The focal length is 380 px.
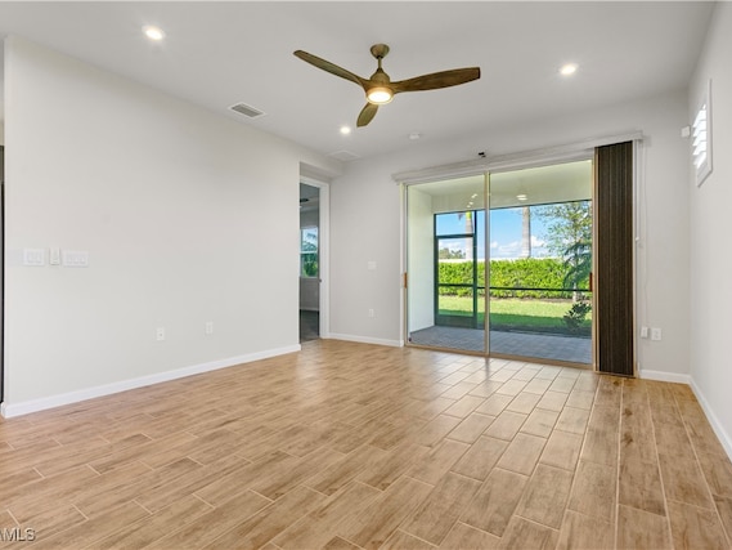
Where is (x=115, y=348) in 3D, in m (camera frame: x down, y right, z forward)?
(0.65, -2.24, 3.29)

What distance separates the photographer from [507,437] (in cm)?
242

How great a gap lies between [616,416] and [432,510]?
1927mm

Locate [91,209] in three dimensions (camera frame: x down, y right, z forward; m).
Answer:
(-0.56, -2.34, 3.15)

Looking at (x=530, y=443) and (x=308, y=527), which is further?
(x=530, y=443)

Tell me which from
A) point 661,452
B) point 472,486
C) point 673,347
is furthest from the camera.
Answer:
point 673,347

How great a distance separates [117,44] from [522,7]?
2987 mm

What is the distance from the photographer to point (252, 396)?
10.5 feet

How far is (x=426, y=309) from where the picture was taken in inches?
222

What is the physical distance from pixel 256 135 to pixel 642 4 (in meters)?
3.81

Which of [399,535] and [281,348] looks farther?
[281,348]

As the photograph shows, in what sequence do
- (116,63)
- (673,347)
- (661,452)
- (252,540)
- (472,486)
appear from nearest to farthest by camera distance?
(252,540), (472,486), (661,452), (116,63), (673,347)

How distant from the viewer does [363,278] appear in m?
5.87

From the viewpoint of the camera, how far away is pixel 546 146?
14.4 feet

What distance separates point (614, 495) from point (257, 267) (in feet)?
13.0

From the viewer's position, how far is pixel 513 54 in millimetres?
3054

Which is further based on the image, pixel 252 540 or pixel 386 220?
pixel 386 220

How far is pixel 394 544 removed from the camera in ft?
4.75

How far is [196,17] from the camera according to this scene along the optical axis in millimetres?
2580

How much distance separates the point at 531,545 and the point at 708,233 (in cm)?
274

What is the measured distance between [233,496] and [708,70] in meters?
4.13

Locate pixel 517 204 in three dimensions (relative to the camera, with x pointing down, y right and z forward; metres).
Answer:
(-0.89, 1.89, 4.74)

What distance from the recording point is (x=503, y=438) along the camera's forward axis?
2.40 metres
